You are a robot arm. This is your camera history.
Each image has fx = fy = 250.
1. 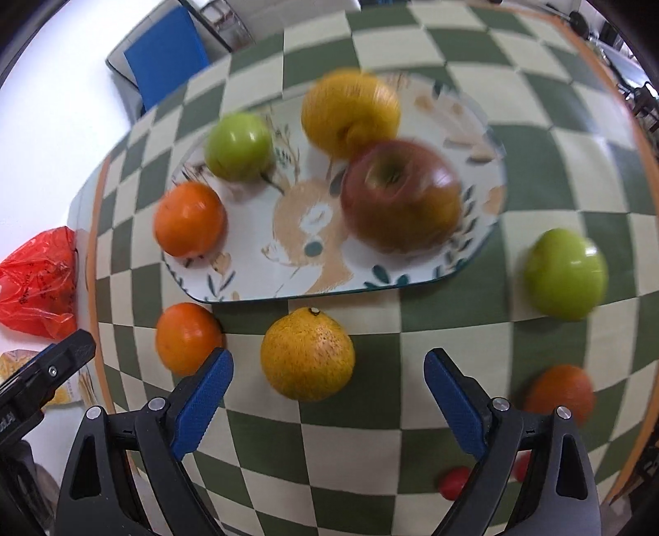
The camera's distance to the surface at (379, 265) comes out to 0.146 m.
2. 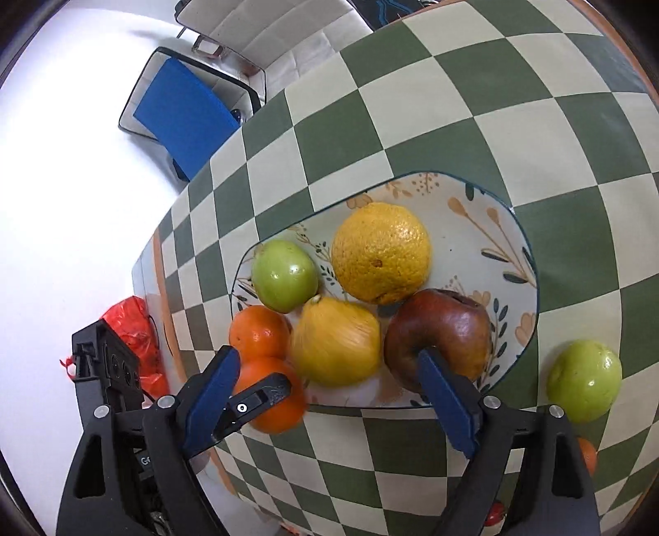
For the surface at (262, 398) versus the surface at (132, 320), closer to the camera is the surface at (262, 398).
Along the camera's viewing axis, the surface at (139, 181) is 0.708 m out.
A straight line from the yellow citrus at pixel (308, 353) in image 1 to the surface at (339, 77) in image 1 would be 0.154 m long.
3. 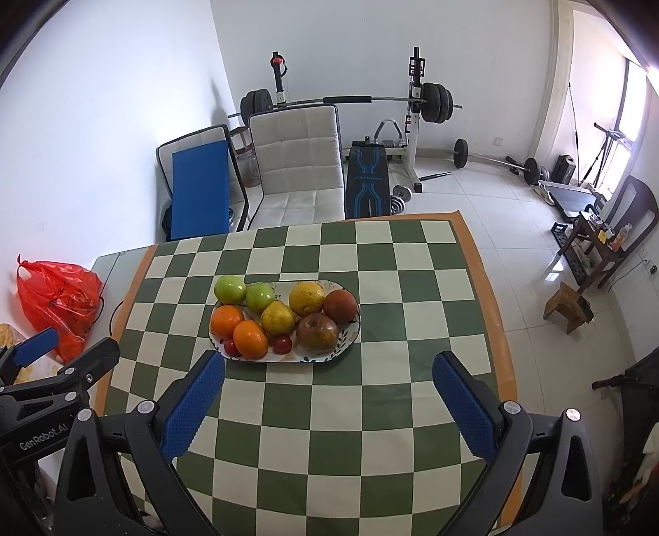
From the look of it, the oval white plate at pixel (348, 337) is 0.398 m from the camera.
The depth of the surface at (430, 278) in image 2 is 0.164 m.
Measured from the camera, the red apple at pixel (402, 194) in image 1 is 0.100 m away.
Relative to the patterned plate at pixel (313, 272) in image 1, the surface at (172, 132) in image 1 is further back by 0.083 m.
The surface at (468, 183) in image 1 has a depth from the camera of 0.133 m.
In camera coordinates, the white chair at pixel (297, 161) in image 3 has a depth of 1.051 m.
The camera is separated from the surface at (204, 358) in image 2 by 0.370 m.
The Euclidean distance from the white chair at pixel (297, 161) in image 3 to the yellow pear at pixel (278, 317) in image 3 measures 0.891 m.
